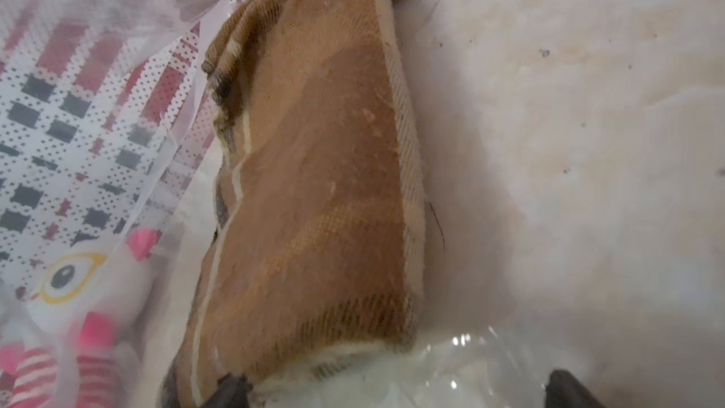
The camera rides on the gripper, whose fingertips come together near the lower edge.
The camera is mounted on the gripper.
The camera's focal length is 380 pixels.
From the lens, the scarf at [315, 186] is about 14.2 cm away.
To aim the arm at the scarf at [315, 186], jog it 2.9 cm to the left and 2.6 cm up.
